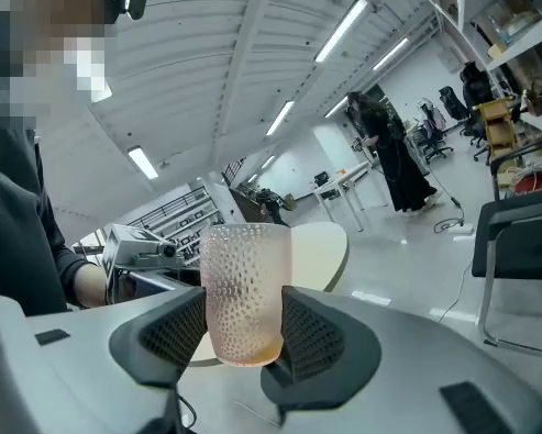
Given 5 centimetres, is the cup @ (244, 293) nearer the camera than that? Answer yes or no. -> no
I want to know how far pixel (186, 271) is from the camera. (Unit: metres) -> Somewhere near 0.206 metres.
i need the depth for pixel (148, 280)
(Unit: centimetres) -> About 13.5 centimetres.
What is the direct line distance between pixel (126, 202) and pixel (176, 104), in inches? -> About 123.6 inches.
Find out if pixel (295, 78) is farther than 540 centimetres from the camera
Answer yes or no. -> no
